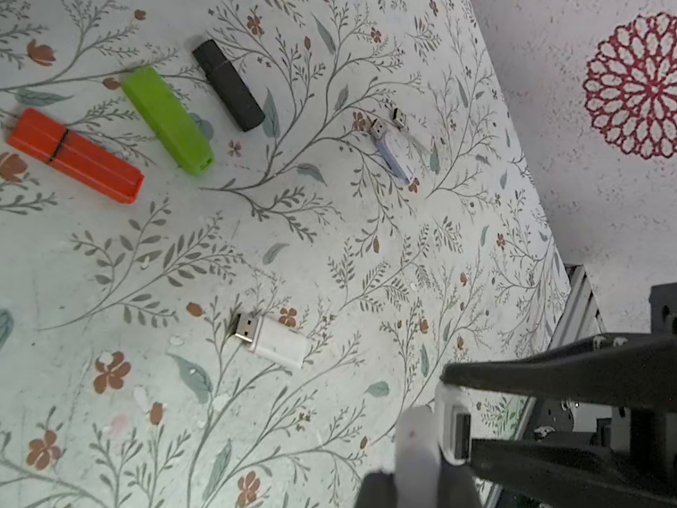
Compare pixel <1, 123> with pixel <216, 184>: which one is closer to the camera? Return JSON.
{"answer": "pixel <1, 123>"}

i need the depth for pixel <201, 319>
(in centimeters) Roughly is fine. Return JSON.
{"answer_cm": 29}

Could you estimate how far pixel <536, 473> is from the camera in centimeters? Roughly is fine. Return JSON.
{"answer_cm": 18}

Can you tell how far pixel <591, 244> is from the camera in centimeters? Roughly is fine. Return JSON.
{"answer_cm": 74}

Quick check: how far is pixel <1, 123> from pixel <216, 184> in centimeters? Roughly is fine. Return JSON.
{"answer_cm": 10}

I'm checking: pixel <426, 43> further than 60 cm from the camera? Return JSON.
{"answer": false}

From where this photo was taken, how far away is pixel <328, 143> in centimeters? Roughly is fine. Return JSON.
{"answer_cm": 37}

Please give distance of pixel <591, 244> from pixel <201, 319>. (in centimeters) Roughly is fine. Return JSON.
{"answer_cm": 63}

